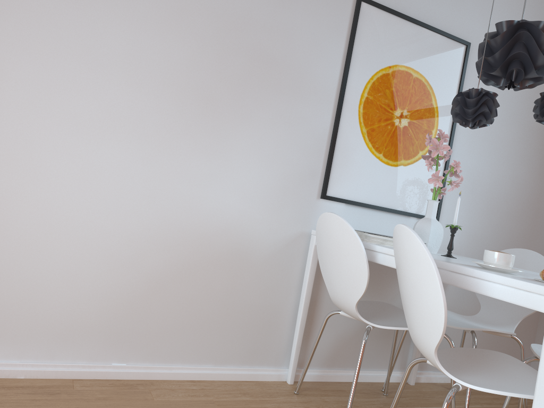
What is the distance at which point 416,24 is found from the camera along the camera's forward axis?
256 centimetres

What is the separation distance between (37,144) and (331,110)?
4.50 feet

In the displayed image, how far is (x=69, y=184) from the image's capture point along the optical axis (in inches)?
75.1

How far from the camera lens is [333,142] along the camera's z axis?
93.9 inches

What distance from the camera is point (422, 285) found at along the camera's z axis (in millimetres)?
1388

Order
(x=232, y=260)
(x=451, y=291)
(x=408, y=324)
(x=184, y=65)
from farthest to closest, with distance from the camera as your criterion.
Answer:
1. (x=451, y=291)
2. (x=232, y=260)
3. (x=184, y=65)
4. (x=408, y=324)

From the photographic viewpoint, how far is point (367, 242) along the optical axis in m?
2.00

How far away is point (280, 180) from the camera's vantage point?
7.53ft

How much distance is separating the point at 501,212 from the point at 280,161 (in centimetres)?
158

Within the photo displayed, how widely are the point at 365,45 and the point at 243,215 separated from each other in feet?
3.59

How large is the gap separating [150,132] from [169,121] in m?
0.10

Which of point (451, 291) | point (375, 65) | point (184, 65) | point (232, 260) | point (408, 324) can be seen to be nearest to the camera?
point (408, 324)

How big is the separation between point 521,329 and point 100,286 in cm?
268

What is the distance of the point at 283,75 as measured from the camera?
7.43 ft

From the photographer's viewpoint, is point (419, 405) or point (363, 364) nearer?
point (419, 405)

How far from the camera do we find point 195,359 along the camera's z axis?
2175 mm

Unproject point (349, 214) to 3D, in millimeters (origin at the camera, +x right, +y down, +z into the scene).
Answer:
(483, 85, 2473)

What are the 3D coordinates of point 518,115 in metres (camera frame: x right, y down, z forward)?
(1.63, -0.52, 2.94)

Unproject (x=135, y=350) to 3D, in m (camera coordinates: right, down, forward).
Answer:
(-0.54, 0.66, 2.06)

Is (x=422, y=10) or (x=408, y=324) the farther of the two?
(x=422, y=10)

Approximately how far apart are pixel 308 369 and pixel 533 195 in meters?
1.87

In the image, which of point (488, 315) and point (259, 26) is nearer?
point (259, 26)

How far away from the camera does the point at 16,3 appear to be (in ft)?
5.87
